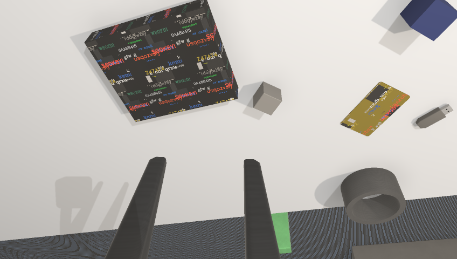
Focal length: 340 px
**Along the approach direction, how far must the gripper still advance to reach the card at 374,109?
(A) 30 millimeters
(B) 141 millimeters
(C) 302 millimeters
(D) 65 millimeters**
(C) 302 millimeters

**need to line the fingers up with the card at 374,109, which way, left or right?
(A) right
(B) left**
(A) right

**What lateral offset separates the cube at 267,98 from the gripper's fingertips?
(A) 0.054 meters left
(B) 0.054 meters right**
(B) 0.054 meters right

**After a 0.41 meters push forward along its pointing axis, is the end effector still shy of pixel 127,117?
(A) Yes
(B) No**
(B) No

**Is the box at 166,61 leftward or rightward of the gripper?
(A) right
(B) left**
(B) left

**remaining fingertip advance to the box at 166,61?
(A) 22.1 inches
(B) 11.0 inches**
(B) 11.0 inches

